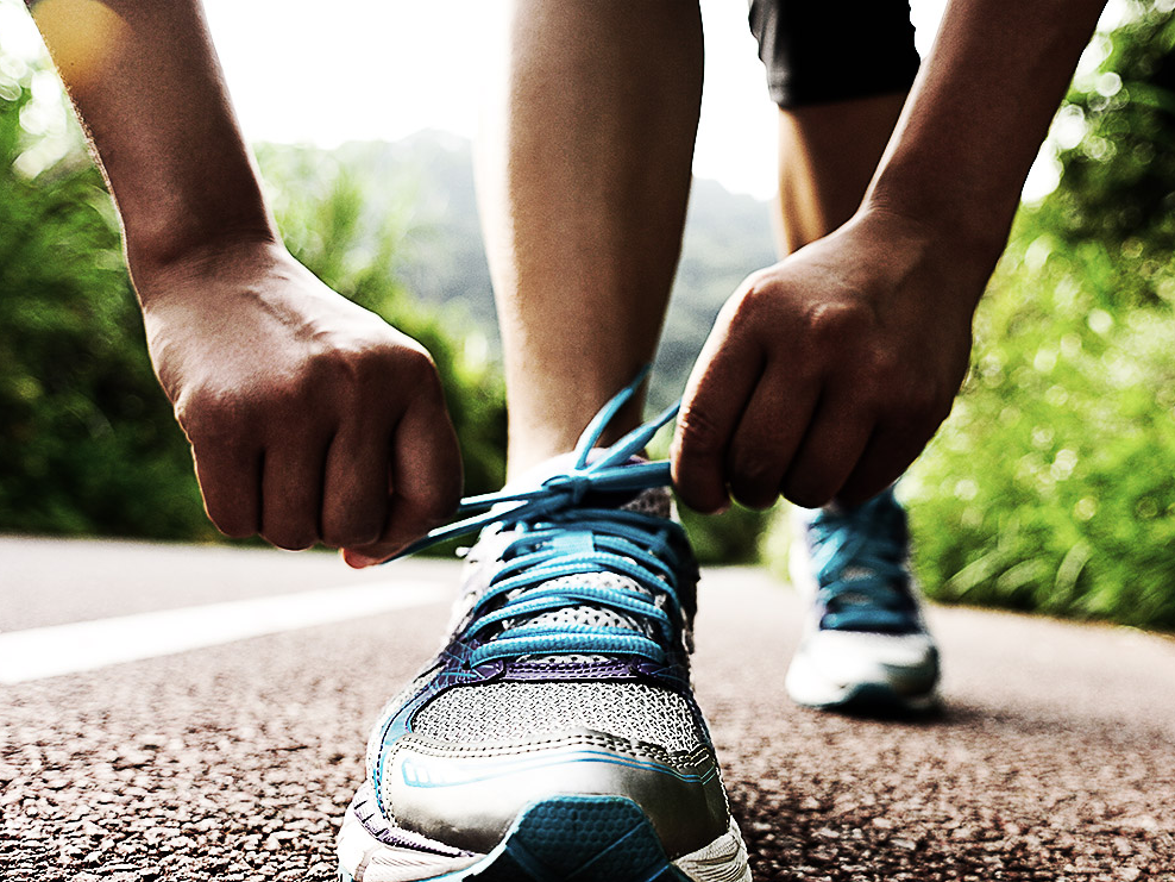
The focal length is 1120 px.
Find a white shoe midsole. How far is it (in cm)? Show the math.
Position in the image: (420, 865)
Edge pixels: (340, 855), (749, 870)
Apparent size = √((749 − 340)² + (870 − 855)²) = 409 px
Actual size ≈ 10.0 cm
Depth = focal length × actual size ÷ apparent size = 1120 × 10.0 ÷ 409 = 27.4 cm
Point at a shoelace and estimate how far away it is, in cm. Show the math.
Position in the image: (579, 551)
Edge pixels: (484, 661), (678, 405)
Apparent size = √((678 − 484)² + (661 − 405)²) = 321 px
Actual size ≈ 10.6 cm
Depth = focal length × actual size ÷ apparent size = 1120 × 10.6 ÷ 321 = 37.0 cm
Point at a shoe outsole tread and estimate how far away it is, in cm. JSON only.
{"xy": [564, 870], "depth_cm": 25.3}
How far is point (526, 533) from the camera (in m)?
0.377
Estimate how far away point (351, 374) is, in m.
0.292
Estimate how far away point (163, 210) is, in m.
0.310
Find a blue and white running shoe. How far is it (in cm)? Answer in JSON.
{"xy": [555, 719], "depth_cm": 29.2}
